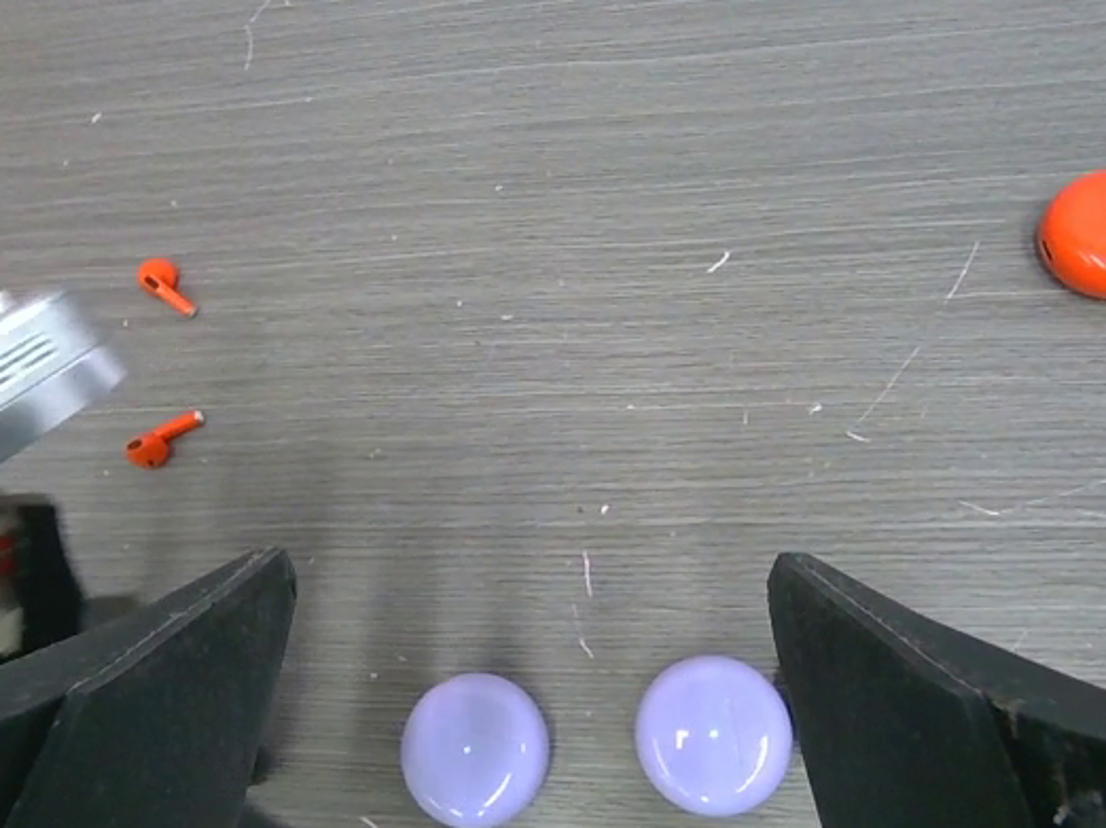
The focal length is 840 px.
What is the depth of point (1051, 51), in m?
0.34
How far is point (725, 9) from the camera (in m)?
0.38
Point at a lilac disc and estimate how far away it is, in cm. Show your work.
Location: (712, 725)
Edge pixels: (714, 657), (714, 816)
Apparent span = 816 - 657 = 159 px
Physical span ≈ 4.8 cm
Depth = focal length × physical span / apparent span = 840 × 4.8 / 159 = 25.4 cm
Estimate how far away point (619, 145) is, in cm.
36.0
